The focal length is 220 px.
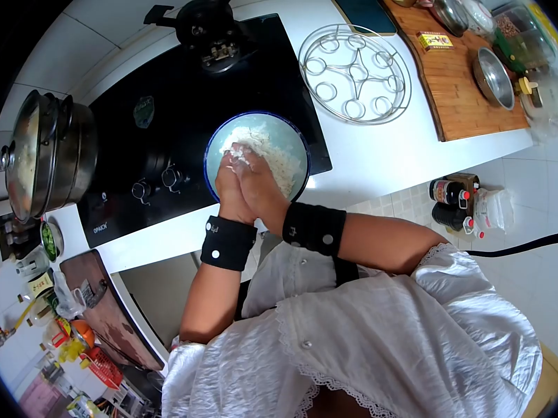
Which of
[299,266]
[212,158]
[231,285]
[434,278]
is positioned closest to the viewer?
[434,278]

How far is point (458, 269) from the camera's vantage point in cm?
14.3

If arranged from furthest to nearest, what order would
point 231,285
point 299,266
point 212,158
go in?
point 212,158
point 299,266
point 231,285

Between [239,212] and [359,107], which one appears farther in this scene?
[359,107]

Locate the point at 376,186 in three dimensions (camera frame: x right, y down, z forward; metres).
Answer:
(0.220, -0.052, 0.448)

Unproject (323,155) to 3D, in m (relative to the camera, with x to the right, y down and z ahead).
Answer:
(0.092, -0.110, 0.425)

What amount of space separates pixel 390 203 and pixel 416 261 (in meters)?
1.187

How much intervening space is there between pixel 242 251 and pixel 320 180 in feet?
0.786

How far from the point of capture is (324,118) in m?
0.412

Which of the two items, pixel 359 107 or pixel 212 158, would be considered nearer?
pixel 212 158

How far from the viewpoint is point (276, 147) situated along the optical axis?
39.7cm

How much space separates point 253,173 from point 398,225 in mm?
185

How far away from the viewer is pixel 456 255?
15.6 centimetres

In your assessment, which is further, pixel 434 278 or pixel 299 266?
pixel 299 266

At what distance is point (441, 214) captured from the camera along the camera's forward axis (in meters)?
1.157

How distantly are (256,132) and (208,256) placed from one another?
24.3 centimetres

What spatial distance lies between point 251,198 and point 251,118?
17.8cm

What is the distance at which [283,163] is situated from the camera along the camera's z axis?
0.394 meters

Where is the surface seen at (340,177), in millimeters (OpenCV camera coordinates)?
(130, -68, 439)

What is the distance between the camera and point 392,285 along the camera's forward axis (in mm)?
179

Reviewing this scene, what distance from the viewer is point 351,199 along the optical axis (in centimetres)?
44.8

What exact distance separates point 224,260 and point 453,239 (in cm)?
179.4

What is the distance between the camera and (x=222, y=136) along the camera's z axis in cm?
36.1
